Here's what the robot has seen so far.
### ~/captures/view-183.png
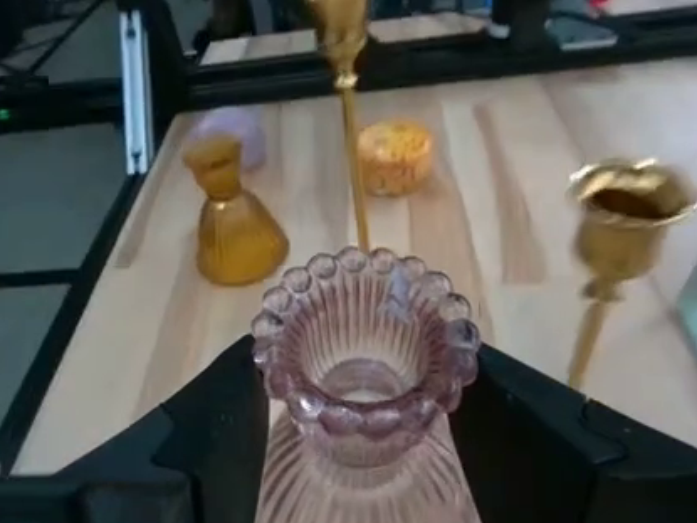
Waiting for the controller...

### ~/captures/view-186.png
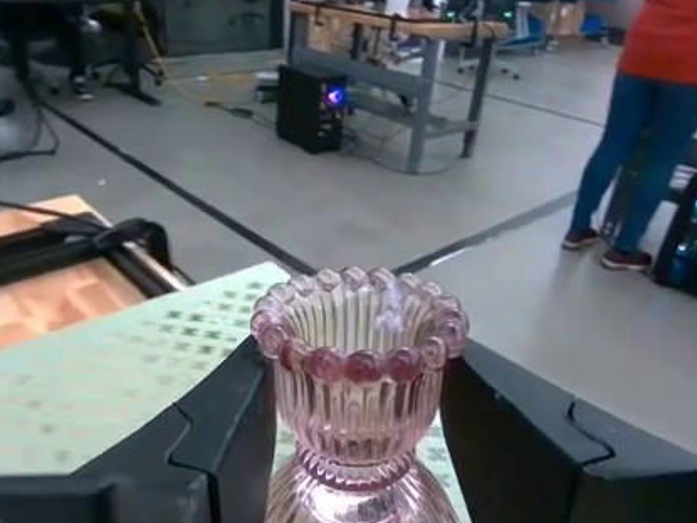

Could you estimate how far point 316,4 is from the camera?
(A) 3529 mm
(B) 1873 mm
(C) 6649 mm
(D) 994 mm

(A) 3529 mm

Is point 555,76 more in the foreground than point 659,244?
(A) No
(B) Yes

(A) No

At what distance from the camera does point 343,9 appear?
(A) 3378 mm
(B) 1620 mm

(A) 3378 mm

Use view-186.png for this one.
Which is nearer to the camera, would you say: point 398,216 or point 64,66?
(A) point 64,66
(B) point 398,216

(B) point 398,216

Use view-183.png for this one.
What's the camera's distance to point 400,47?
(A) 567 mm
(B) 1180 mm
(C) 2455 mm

(A) 567 mm

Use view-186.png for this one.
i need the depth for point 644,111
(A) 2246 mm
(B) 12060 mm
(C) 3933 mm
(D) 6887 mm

(A) 2246 mm

